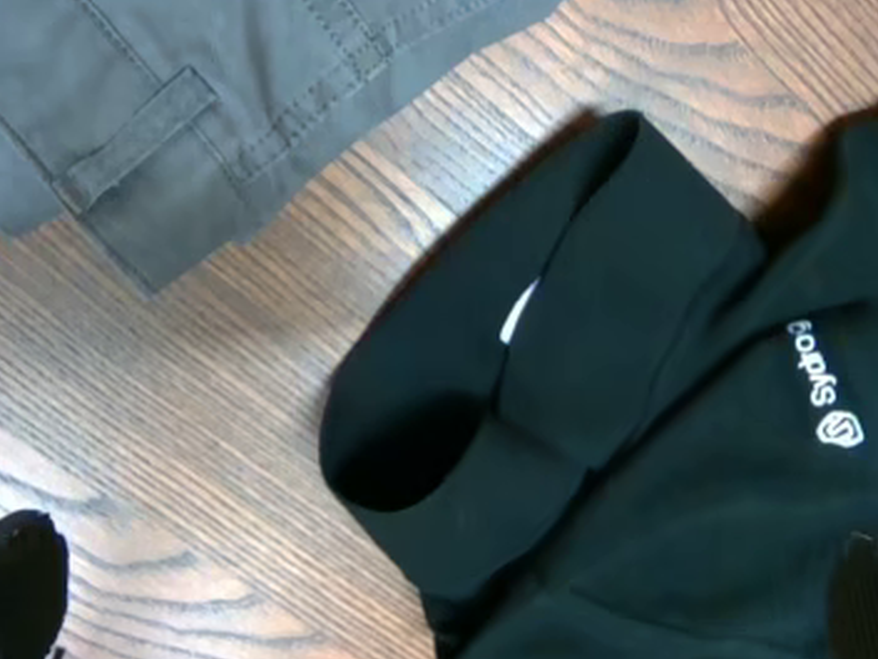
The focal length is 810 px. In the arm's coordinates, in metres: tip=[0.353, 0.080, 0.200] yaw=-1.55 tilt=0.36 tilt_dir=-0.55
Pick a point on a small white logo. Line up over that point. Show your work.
Small white logo: at (839, 431)
Spot straight below the gripper: (340, 278)
Error right in the picture ≈ 0.189 m
Error up in the picture ≈ -0.059 m
Picture right, in the arm's axes = (cos(yaw), sin(yaw)) = (cos(-1.55), sin(-1.55)) = (0.021, -1.000)
Picture up, in the arm's axes = (-sin(yaw), cos(yaw)) = (1.000, 0.021)
Move = error right × picture right + error up × picture up = 0.189 × (0.021, -1.000) + (-0.059) × (1.000, 0.021) = (-0.055, -0.190) m
Target = tip + move = (0.353, 0.080) + (-0.055, -0.190) = (0.298, -0.110) m
Length of the move = √((-0.055)² + (-0.190)²) = 0.198 m
Lined up to begin with (within 0.02 m)? 0.198 ≥ 0.02, so no
